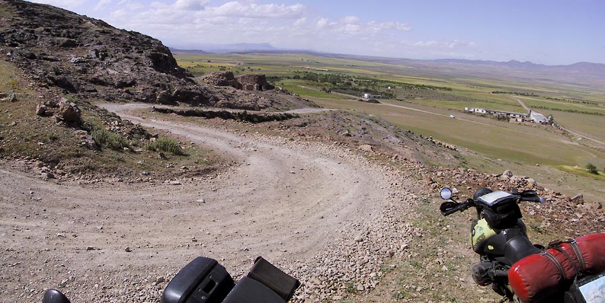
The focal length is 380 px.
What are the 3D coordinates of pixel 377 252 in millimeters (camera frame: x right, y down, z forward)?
(1804, 2424, 9078)

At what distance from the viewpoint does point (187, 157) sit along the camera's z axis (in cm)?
1533

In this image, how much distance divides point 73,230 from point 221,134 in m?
11.9

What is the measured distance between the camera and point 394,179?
14094 millimetres

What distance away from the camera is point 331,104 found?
69250mm

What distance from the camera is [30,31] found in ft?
109

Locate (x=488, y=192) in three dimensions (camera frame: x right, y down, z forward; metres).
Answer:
(2.53, 0.55, 5.15)

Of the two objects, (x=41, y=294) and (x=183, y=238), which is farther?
(x=183, y=238)

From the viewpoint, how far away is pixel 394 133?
3316cm

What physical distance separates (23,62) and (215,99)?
44.5 ft

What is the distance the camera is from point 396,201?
1212 cm

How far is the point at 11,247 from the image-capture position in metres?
7.65

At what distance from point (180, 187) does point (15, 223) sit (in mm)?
4526

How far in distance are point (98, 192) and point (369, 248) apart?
7.81 m

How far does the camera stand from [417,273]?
821 cm

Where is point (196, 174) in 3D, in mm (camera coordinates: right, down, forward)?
(-3801, 811, 13648)

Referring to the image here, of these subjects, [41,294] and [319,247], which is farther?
[319,247]

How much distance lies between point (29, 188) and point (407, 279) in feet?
32.8

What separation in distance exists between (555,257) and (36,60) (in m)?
34.3

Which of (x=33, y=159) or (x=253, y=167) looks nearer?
(x=33, y=159)

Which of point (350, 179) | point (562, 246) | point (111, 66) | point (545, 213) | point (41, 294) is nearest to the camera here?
point (562, 246)

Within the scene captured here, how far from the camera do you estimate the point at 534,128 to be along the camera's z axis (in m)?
76.5

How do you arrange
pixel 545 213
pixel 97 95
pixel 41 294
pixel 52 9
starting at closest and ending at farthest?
pixel 41 294 → pixel 545 213 → pixel 97 95 → pixel 52 9
